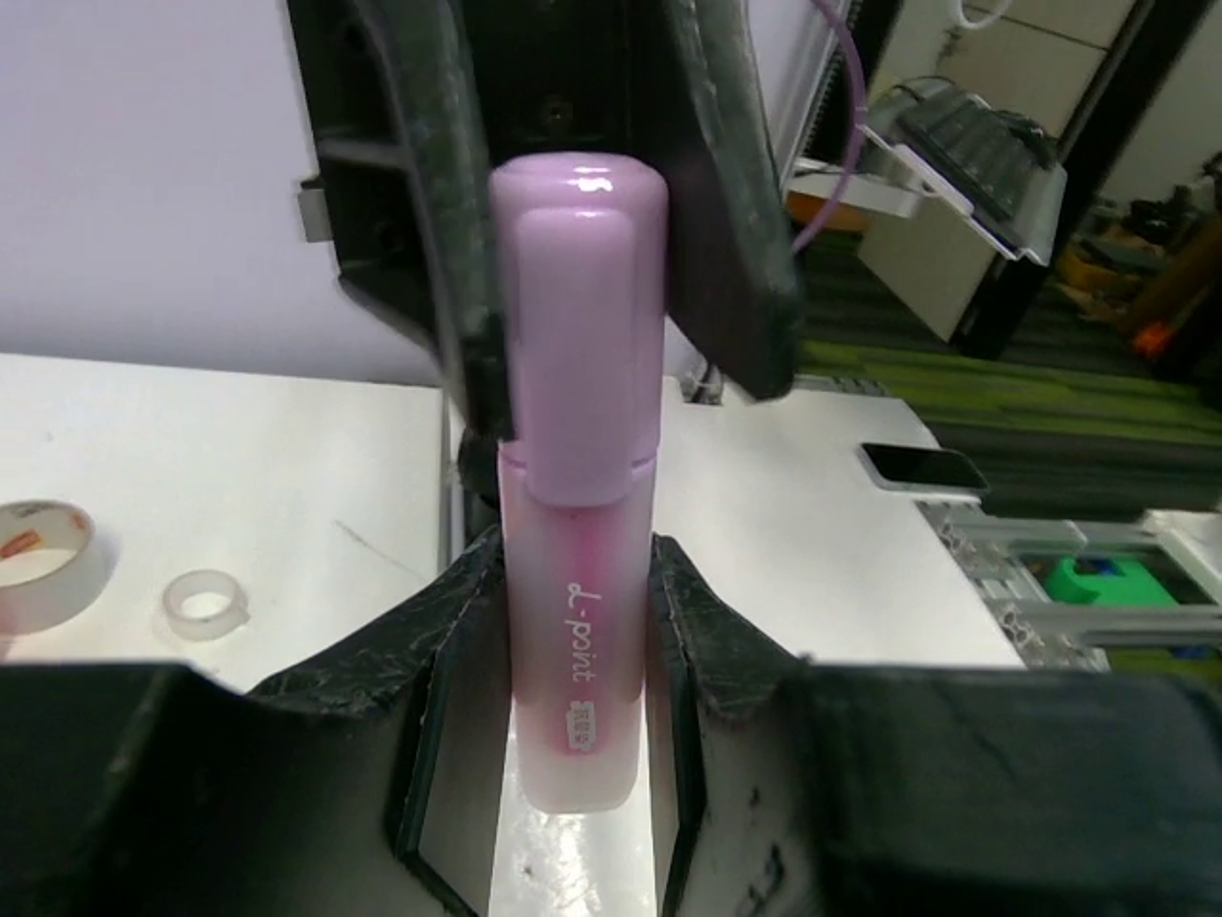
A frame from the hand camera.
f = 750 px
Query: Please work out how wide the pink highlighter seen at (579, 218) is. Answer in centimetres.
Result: Approx. 2.3 centimetres
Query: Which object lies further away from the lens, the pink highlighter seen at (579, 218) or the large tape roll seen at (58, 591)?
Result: The large tape roll
